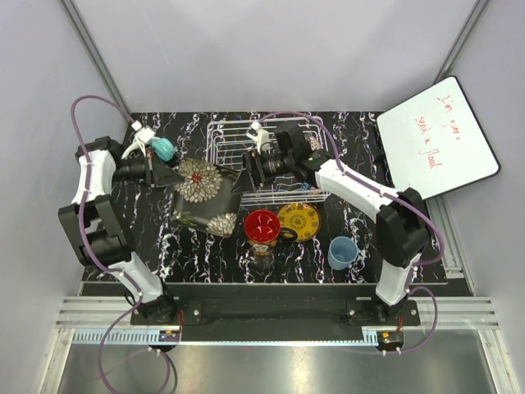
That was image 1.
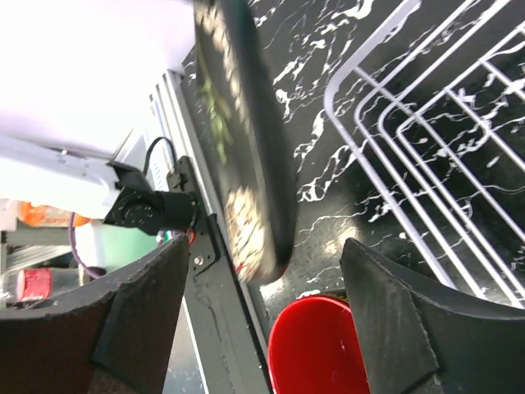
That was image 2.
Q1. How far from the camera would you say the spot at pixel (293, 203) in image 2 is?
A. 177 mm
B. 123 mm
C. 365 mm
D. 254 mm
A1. B

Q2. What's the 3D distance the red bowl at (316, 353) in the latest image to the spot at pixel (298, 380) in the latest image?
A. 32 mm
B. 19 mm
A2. A

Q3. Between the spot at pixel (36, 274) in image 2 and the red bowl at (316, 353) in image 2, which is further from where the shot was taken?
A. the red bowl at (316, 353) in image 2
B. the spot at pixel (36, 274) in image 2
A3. B

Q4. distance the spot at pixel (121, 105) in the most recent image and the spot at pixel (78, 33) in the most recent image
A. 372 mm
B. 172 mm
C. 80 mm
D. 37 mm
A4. B

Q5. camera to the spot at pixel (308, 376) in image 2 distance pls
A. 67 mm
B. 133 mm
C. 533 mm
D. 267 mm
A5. D

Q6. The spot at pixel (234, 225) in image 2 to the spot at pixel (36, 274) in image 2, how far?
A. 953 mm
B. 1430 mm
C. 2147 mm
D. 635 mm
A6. D

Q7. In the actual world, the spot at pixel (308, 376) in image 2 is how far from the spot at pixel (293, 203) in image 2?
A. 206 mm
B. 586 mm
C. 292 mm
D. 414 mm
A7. A

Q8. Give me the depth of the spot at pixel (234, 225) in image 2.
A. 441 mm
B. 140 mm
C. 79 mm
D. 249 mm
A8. D

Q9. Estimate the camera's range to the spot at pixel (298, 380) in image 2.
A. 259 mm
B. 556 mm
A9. A

